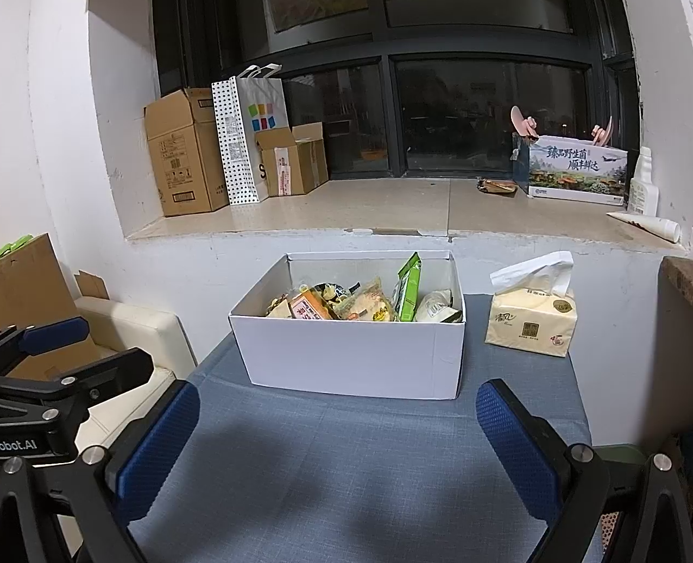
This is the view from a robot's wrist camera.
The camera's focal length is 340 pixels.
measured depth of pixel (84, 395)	10.2 cm
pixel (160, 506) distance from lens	26.7 cm
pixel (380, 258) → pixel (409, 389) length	22.8 cm
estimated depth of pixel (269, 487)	30.2 cm
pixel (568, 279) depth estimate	41.0 cm
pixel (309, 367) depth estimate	41.0 cm
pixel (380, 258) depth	54.4 cm
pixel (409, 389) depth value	39.5 cm
